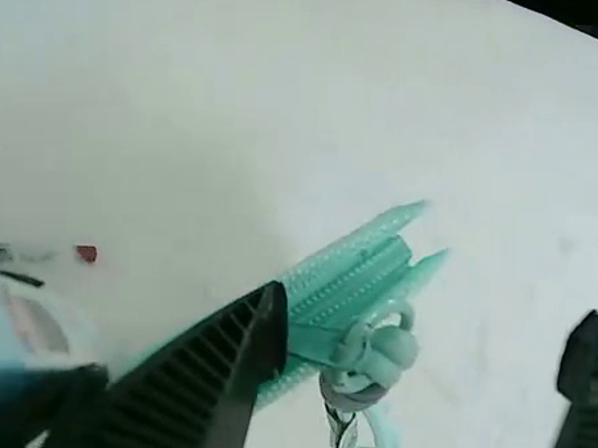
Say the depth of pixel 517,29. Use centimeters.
38.4cm.

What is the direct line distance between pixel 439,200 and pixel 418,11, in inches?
5.1in.

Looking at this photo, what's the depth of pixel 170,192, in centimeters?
34.3cm.

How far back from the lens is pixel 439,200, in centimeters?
35.0cm.

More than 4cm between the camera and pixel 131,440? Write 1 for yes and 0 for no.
1

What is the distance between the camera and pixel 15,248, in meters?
0.329m.

